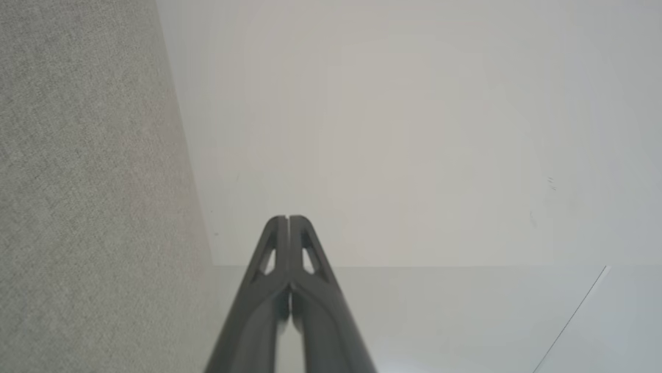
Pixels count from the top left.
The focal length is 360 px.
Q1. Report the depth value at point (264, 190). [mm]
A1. 717 mm.

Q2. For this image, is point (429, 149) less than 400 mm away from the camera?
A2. Nope.

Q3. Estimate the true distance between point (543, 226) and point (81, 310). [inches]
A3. 32.4 in.

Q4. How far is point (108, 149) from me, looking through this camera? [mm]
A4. 226 mm.

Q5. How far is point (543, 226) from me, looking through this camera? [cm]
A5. 78.6 cm.

